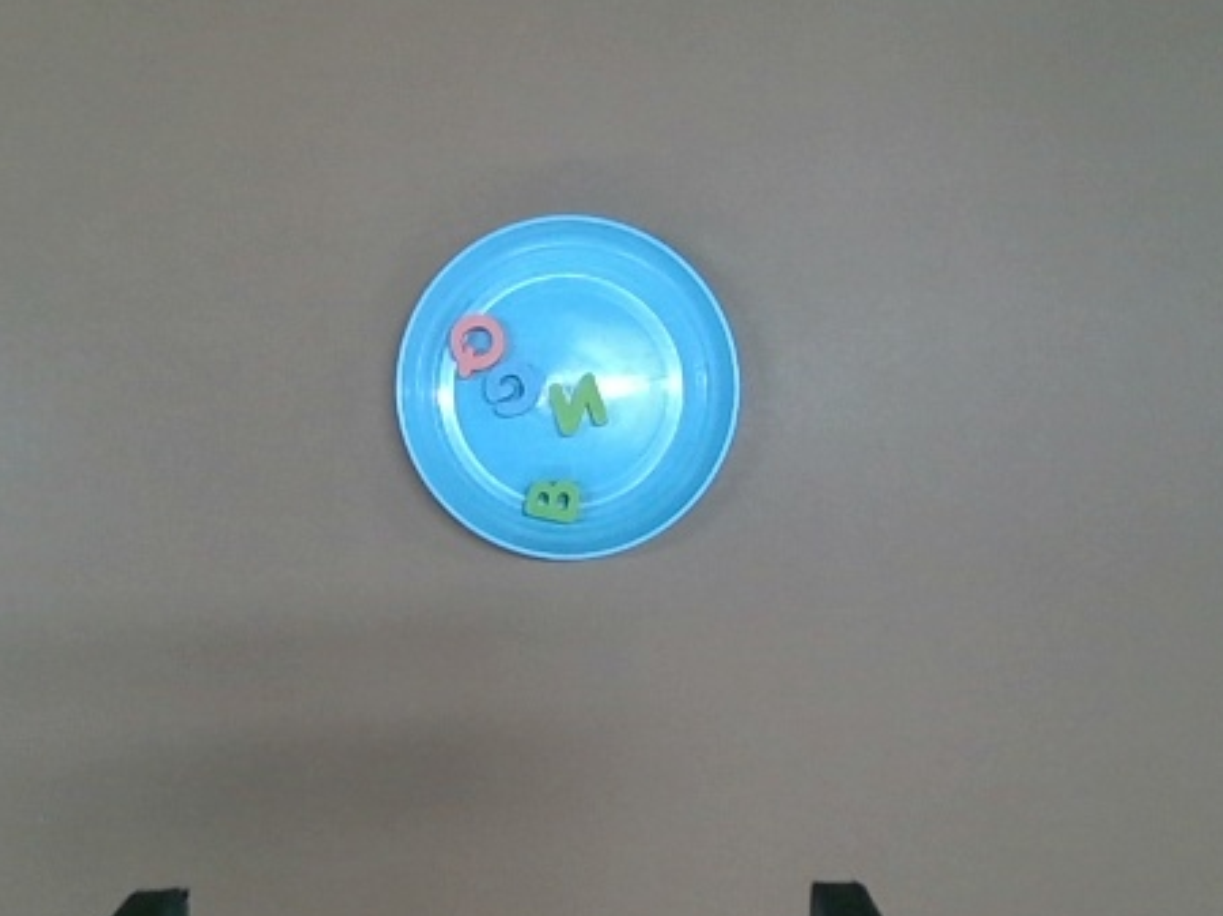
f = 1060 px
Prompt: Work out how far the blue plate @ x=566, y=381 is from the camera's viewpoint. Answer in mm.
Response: 623 mm.

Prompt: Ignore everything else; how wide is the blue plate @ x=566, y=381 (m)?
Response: 0.197 m.

